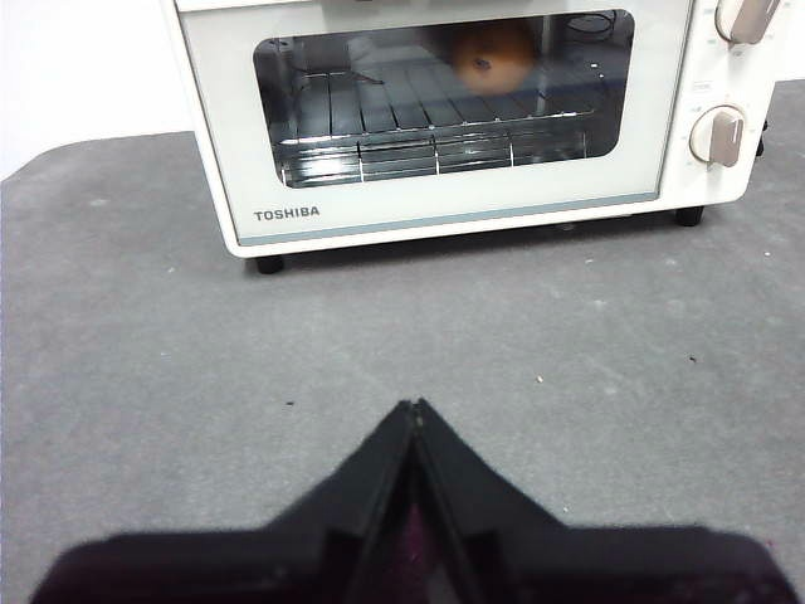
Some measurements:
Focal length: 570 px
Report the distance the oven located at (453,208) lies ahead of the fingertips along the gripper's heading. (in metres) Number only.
0.284
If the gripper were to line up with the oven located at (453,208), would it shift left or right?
right
